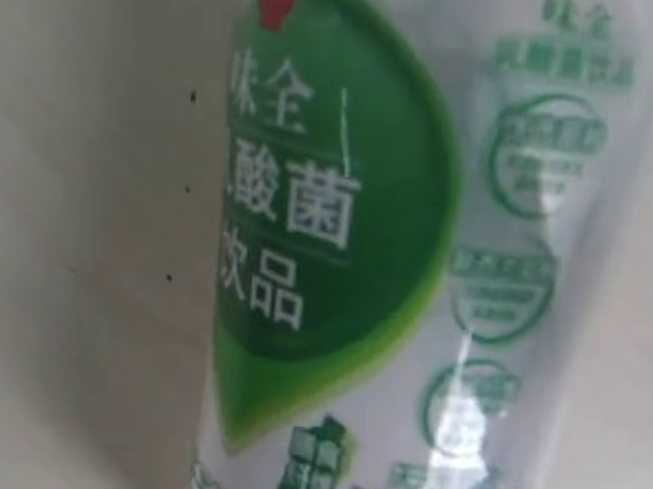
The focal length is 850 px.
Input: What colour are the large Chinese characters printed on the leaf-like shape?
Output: White
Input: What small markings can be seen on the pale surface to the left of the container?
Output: Small dark specks
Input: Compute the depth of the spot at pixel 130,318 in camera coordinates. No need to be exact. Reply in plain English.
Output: Roughly 0.17m.
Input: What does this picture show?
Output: A close-up, slightly blurry view of a drink bottle with Chinese writing on its label, against a plain pale surface.
